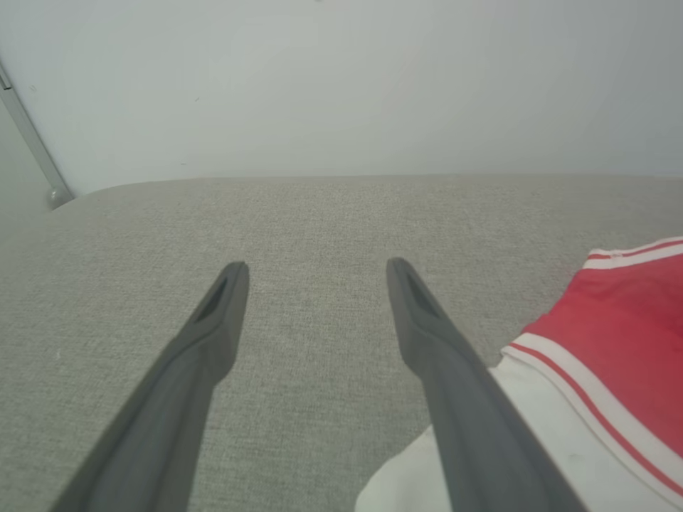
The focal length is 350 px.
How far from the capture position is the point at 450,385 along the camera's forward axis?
0.222ft

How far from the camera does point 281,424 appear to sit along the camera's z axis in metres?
0.16

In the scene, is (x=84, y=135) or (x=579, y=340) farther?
(x=84, y=135)

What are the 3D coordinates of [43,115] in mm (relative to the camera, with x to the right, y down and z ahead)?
(-544, -256, 596)

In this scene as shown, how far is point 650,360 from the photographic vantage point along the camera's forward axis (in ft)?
0.53

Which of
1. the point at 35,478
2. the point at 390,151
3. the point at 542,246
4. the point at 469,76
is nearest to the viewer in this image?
the point at 35,478

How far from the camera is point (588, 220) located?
278 millimetres

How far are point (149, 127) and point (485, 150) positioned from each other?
0.57m

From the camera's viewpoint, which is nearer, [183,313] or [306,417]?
[306,417]

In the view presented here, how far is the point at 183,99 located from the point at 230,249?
0.42 m

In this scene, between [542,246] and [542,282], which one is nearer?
[542,282]

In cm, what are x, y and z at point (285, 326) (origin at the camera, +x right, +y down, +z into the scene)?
(-3.3, 4.1, 20.5)

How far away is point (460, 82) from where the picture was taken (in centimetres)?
49.4

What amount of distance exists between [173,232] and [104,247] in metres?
0.06

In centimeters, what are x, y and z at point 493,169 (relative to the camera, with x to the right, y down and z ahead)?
(24.7, -14.1, 56.5)

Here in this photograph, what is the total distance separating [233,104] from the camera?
552mm

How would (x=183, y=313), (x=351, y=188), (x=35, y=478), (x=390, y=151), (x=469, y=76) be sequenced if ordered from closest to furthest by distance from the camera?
(x=35, y=478) < (x=183, y=313) < (x=351, y=188) < (x=469, y=76) < (x=390, y=151)

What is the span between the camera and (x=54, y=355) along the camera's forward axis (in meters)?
0.20

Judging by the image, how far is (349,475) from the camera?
0.14 m

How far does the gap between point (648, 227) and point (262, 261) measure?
0.972 ft

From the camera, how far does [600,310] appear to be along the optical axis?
0.19 m

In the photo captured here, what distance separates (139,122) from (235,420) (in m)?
0.61

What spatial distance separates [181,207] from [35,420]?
221 mm
